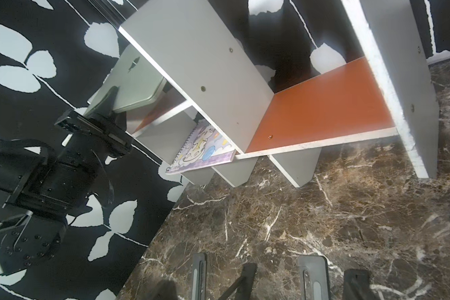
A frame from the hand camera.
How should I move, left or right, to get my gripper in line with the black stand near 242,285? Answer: left
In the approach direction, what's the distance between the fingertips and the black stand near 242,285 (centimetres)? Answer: 19.4
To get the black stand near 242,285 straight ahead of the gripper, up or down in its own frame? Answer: down
